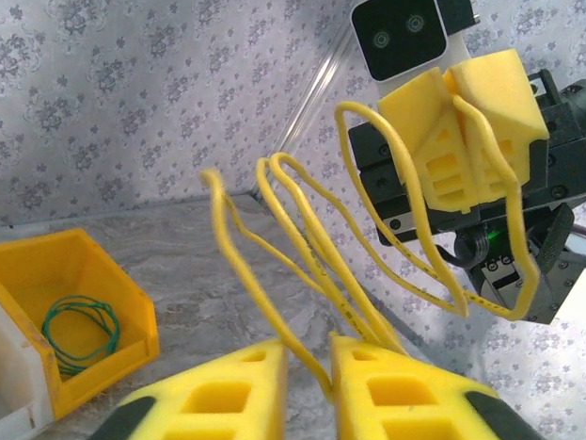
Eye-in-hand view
**camera to the spot at (12, 329) distance pls
Report lengths in mm.**
around 326 mm

**Estimate depth: the spot at (550, 261). Report lengths in mm.**
around 246 mm

**Between the spot at (425, 93) and the spot at (393, 31), which is at greater depth?**
the spot at (393, 31)

**I'm trying to figure out if the spot at (514, 372) or the spot at (231, 285) is closer to the camera. Which?**
the spot at (231, 285)

**Depth of the spot at (506, 355) from the viewer, in mm?**
around 753 mm

**Estimate the real-world distance between the spot at (12, 329) and the spot at (425, 93). Report lengths in mm.**
around 382 mm

